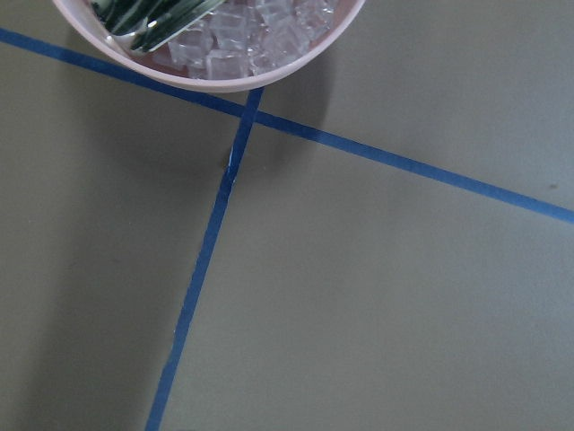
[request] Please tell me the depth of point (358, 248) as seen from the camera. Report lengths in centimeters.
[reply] 33.4
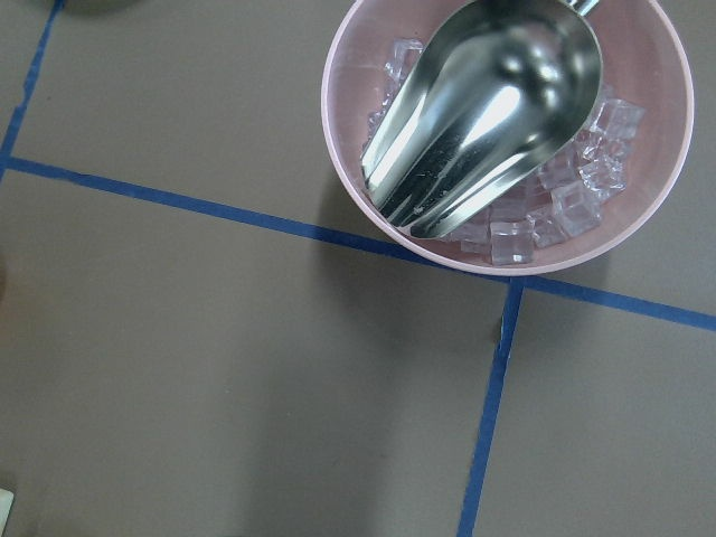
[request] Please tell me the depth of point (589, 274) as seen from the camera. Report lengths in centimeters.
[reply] 35.8
